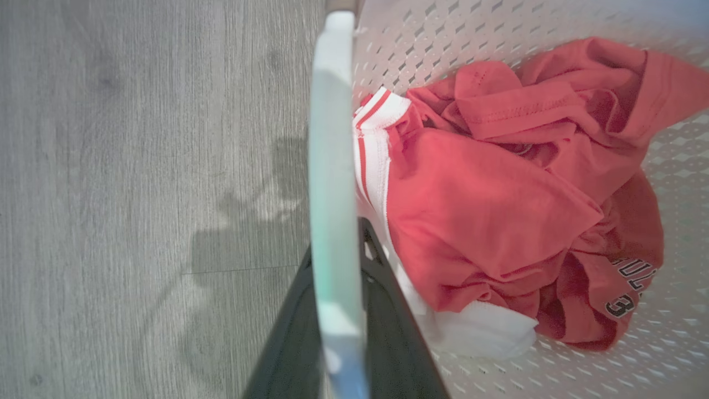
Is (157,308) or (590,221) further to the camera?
(157,308)

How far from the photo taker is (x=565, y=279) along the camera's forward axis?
0.193 metres

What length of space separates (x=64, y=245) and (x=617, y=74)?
0.427m

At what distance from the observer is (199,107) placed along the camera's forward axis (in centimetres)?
23.2

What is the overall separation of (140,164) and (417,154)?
8.81 inches

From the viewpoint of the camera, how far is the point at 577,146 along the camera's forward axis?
17.8 centimetres

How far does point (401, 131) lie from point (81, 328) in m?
0.298

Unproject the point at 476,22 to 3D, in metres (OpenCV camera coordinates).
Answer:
(0.070, -0.096, 0.151)

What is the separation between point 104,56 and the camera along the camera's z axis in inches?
8.87

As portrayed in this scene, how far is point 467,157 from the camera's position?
0.576ft

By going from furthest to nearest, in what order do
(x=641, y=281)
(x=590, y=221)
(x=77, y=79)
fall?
(x=77, y=79)
(x=641, y=281)
(x=590, y=221)

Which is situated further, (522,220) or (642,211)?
(642,211)

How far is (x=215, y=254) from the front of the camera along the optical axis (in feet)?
0.745

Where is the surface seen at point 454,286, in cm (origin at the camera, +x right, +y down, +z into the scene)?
(6.6, 6.2, 17.6)

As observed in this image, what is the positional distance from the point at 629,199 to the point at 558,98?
0.127 meters

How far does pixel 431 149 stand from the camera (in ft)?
0.570

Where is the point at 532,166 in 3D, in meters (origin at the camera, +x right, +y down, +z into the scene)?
(0.115, -0.016, 0.171)

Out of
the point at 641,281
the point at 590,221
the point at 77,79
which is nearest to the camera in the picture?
the point at 590,221

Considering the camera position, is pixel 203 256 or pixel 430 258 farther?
pixel 203 256

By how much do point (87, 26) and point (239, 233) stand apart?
0.228 m

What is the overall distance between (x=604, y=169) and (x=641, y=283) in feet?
0.333

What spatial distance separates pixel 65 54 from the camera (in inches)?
8.71

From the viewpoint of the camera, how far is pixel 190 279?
0.732ft
